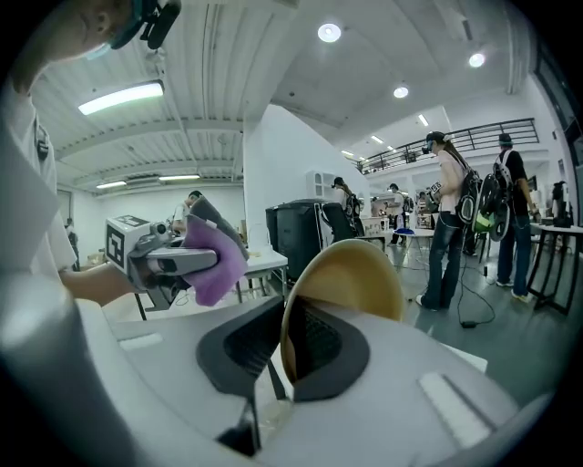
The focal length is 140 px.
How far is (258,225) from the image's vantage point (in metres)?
1.910

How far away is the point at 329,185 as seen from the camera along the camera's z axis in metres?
3.210

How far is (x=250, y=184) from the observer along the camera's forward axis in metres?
1.849

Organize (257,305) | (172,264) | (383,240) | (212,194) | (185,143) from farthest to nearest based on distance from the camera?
(212,194) → (185,143) → (383,240) → (172,264) → (257,305)

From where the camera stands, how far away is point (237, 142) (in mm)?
2813

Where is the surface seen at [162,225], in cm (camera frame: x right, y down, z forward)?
(-21.0, -0.5, 18.7)

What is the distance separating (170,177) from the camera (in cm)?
318.3

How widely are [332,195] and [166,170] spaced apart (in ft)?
15.304

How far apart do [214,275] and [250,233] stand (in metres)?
1.756

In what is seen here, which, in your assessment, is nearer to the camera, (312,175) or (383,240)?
(383,240)

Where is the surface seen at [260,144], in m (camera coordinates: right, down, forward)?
(-0.389, -1.271, 1.875)

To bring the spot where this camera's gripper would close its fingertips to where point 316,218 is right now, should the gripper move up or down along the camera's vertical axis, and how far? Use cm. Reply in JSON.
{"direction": "up", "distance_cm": 18.1}

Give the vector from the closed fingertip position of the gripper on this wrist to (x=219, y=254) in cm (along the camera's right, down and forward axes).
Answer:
(-8.8, -1.8, 7.5)

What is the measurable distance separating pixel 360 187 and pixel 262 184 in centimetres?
337.5

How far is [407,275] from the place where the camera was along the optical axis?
5.246 ft

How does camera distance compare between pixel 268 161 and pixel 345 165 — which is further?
pixel 345 165

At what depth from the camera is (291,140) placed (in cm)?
291.6

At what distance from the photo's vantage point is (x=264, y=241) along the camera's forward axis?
194.0 centimetres

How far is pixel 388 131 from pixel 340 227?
737.7 cm

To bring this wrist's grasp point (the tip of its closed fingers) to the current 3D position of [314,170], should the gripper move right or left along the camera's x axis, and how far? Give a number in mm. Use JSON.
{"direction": "right", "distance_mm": 685}

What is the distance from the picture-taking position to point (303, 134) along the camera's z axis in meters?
3.055

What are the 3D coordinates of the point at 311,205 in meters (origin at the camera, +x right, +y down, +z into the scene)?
(0.300, -0.279, 1.621)

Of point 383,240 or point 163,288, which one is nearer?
point 163,288

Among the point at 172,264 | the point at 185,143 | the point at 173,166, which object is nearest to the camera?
the point at 172,264

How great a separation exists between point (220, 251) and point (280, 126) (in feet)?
11.649

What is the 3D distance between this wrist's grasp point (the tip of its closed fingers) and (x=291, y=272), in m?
1.620

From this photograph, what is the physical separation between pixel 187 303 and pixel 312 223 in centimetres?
225.4
